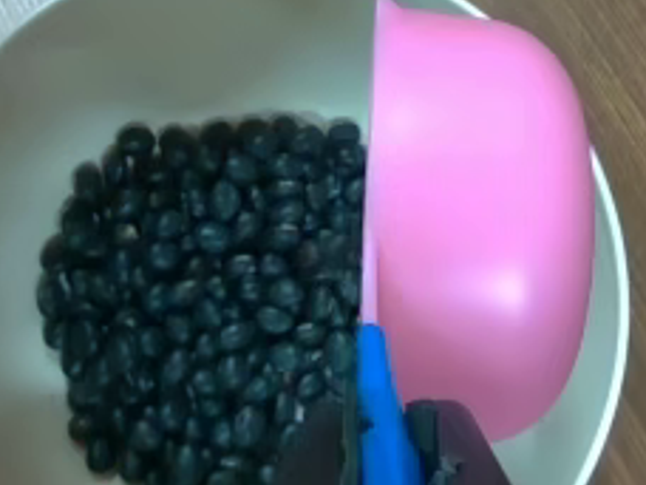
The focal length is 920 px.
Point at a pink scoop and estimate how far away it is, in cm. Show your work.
Position in the image: (480, 148)
Endpoints: (370, 214), (591, 227)
Size in pixels = √((591 - 370)² + (227 - 214)²) = 221 px
True size ≈ 3.3 cm
Distance from the camera = focal length × true size / size in pixels = 920 × 3.3 / 221 = 13.7 cm
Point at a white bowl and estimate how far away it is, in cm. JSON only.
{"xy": [216, 29], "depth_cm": 25.6}
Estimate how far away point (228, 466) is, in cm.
23.6
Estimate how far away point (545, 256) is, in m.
0.128
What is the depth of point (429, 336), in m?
0.123
